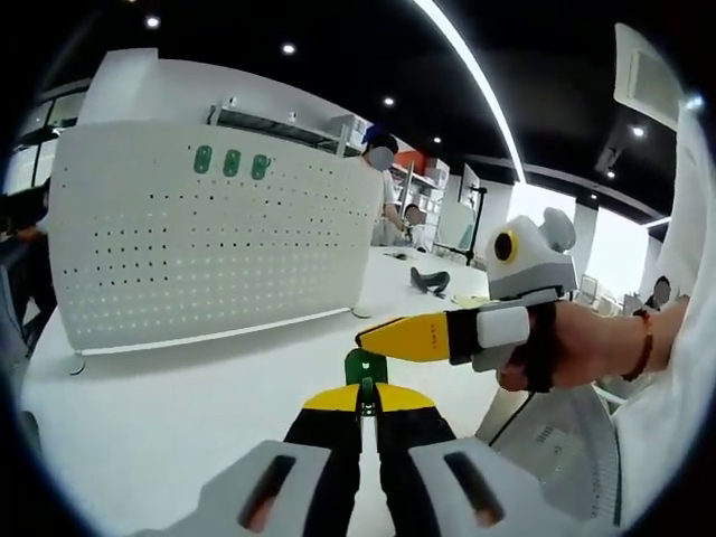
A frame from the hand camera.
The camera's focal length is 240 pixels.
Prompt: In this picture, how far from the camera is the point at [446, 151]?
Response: 461.0 cm

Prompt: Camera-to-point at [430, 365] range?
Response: 44.4 cm

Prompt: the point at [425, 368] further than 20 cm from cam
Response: yes

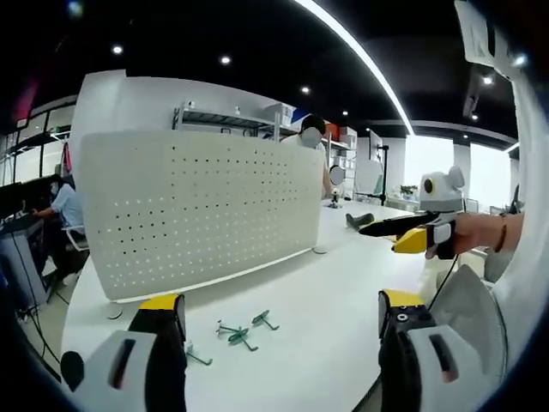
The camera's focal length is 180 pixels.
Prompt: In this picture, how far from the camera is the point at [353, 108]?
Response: 400.3 cm

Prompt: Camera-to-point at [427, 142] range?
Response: 369.6 cm

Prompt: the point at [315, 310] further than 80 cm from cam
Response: no

